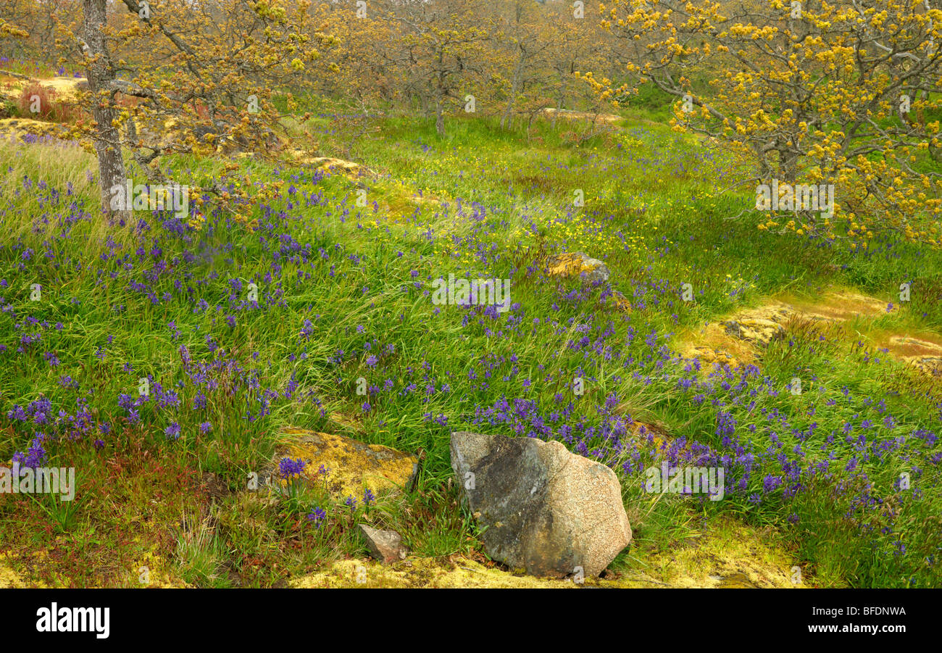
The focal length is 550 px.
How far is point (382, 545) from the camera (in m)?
3.439
